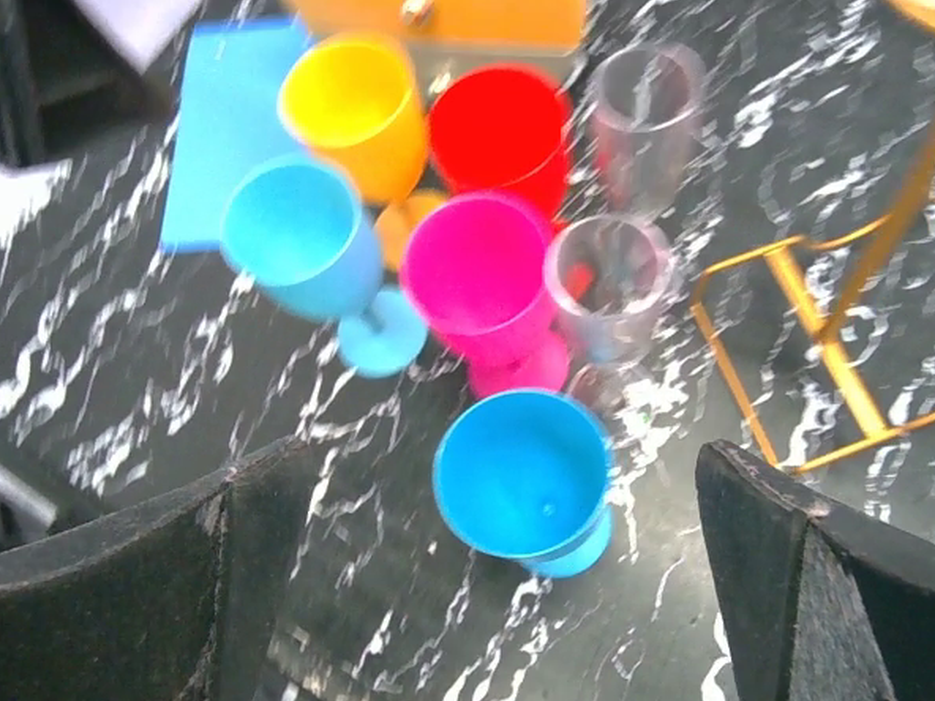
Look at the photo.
To grasp the blue cup at (x=300, y=236), the gripper must open about 0.073 meters.
Looking through the camera, the blue cup at (x=300, y=236) is about 0.451 meters away.
